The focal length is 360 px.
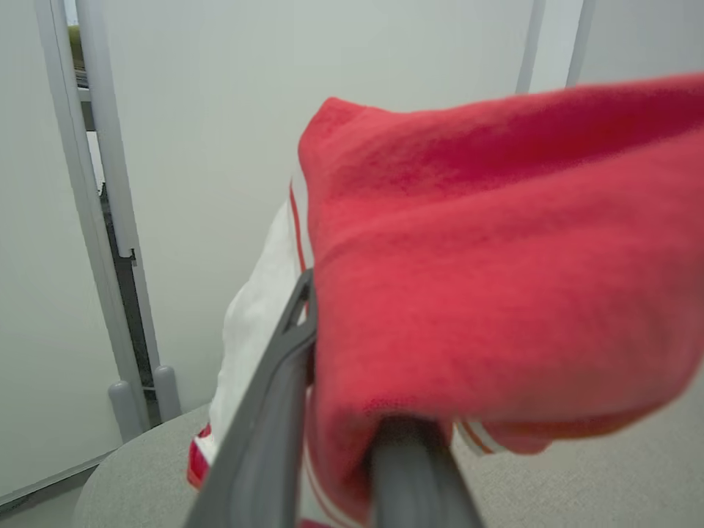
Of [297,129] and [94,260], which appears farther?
[297,129]

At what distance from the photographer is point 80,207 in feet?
1.76

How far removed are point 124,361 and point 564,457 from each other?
2.431ft

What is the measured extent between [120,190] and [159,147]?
0.311 feet

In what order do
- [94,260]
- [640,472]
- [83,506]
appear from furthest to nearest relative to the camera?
[94,260]
[640,472]
[83,506]

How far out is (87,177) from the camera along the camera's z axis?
53.1cm

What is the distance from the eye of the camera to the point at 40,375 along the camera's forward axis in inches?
22.83

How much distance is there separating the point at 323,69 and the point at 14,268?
24.71 inches

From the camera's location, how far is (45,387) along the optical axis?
0.59 m

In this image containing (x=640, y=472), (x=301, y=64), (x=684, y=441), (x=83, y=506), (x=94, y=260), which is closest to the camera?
(x=83, y=506)

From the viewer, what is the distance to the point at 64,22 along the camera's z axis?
17.67 inches

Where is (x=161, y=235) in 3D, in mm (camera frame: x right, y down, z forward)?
(-342, -52, 624)

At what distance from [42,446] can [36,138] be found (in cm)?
55.8

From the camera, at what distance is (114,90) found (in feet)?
1.67

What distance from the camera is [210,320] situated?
2.457ft

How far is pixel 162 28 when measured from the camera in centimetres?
51.4

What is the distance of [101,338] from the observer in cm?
62.5

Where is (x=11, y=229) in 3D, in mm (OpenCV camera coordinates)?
(-503, -52, 490)

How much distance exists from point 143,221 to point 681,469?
0.86 m

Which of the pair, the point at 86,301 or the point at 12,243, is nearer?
the point at 12,243

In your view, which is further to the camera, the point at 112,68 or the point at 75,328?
the point at 75,328

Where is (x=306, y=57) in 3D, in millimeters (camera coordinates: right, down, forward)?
(-87, -389, 663)

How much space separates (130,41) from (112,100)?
8.9 centimetres
